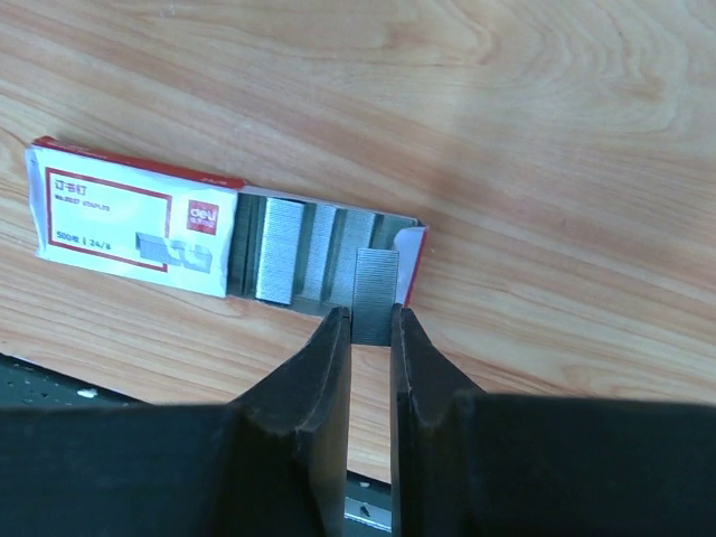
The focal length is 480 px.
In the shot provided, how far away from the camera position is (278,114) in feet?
0.50

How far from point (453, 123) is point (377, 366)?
9.1cm

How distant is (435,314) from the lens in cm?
17.1

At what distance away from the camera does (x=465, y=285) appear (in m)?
0.17

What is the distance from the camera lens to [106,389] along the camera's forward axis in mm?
198

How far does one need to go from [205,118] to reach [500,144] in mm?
94

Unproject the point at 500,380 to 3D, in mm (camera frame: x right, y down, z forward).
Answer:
(53, 42, 177)

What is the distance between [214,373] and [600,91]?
6.54 inches

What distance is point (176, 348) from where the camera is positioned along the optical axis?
187 mm

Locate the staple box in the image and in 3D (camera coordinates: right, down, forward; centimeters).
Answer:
(126, 214), at (-7.4, -1.7, 15.6)

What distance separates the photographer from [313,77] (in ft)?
0.48

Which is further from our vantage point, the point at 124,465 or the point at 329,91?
the point at 329,91

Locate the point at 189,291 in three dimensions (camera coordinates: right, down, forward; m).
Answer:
(-0.062, 0.008, 0.177)

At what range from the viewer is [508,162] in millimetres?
150

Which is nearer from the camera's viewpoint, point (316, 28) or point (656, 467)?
point (656, 467)

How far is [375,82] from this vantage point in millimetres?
146

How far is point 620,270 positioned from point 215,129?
0.464 feet

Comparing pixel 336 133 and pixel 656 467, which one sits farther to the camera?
pixel 336 133
